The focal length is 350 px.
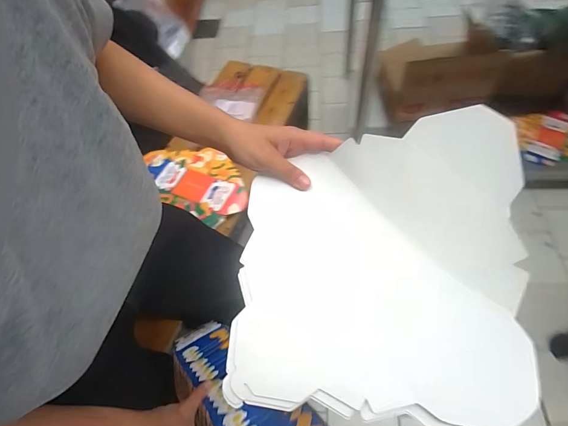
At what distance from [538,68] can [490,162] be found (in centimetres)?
135.2

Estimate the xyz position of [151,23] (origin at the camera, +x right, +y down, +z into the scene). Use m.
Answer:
(-0.494, -0.706, 1.301)

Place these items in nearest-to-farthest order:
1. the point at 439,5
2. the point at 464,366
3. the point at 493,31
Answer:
the point at 464,366
the point at 493,31
the point at 439,5

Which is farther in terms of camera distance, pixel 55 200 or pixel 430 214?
pixel 430 214

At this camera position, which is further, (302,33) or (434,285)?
(302,33)

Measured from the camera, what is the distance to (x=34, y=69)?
0.635ft

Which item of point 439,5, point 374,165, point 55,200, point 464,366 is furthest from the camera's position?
point 439,5

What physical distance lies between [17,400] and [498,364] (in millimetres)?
357

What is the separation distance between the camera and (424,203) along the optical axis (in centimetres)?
30.3

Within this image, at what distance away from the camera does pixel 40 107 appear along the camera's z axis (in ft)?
0.664

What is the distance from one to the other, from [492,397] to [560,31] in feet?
4.894

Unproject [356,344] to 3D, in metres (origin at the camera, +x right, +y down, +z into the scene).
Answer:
(0.065, 0.119, 0.311)

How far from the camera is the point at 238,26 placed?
87.05 inches

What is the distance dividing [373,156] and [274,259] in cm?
14.0

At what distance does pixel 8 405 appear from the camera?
0.244 metres

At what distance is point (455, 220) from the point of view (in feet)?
0.948

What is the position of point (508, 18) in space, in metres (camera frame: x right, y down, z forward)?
(0.822, -0.711, 1.283)

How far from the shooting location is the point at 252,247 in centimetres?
36.0

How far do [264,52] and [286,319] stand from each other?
2.008 m

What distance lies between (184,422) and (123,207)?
34.2cm

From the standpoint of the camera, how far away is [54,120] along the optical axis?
8.29 inches

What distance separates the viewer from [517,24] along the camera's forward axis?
1.267m

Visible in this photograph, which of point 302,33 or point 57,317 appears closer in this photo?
point 57,317
